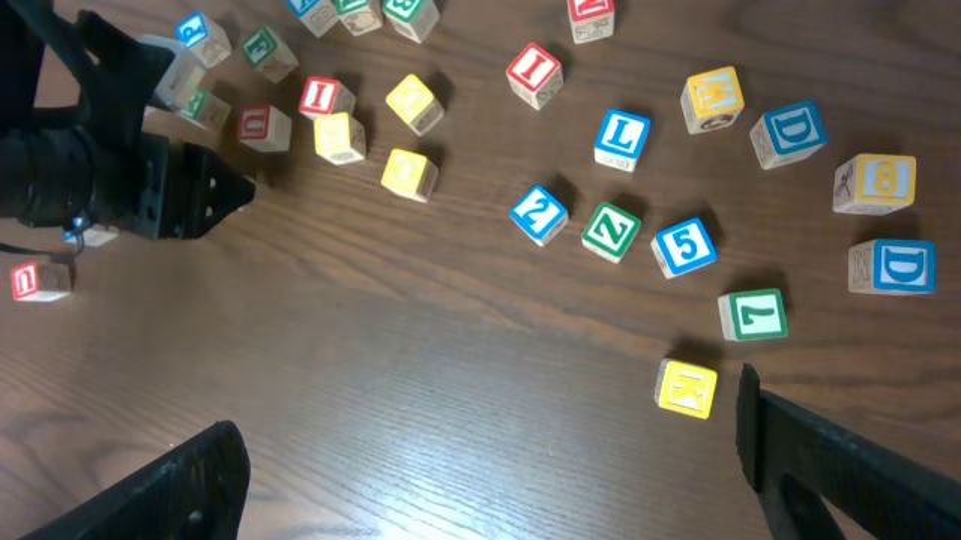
**If this photo were rotated 180 degrees, which would then sit nearer the top edge, the yellow cube seen at (685,387) or the blue-lettered cube seen at (789,135)?
A. the blue-lettered cube
B. the yellow cube**
B

**Suppose the blue-lettered cube seen at (789,135) and a cup placed at the exact middle of the image trade positions. Which way does the blue-lettered cube seen at (789,135) travel, left or right?
A. right
B. left**
B

**A curtain is raised over the photo from its bottom edge. Which of the yellow cube seen at (685,387) or the blue-lettered cube seen at (789,135) gets covered first?
A. the yellow cube
B. the blue-lettered cube**
A

